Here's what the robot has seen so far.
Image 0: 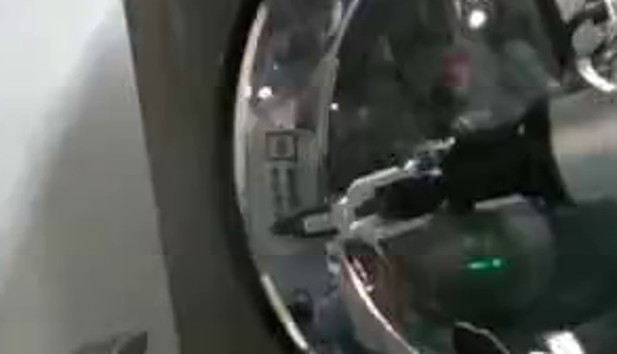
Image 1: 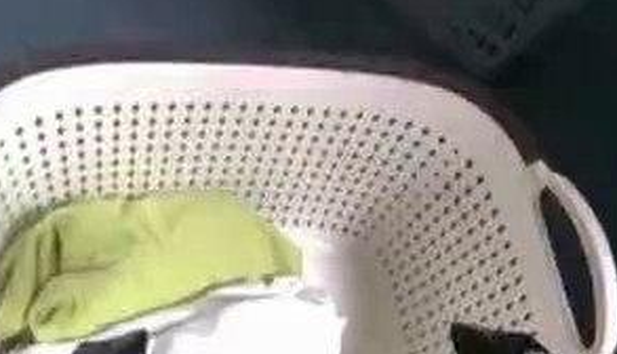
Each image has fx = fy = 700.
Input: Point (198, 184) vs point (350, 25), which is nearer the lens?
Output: point (198, 184)
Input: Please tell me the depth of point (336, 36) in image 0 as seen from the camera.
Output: 51.4 cm
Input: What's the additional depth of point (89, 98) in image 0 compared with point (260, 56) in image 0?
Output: 80.6 cm
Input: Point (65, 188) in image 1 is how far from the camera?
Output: 51.8 cm
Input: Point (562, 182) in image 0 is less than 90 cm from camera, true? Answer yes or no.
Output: yes
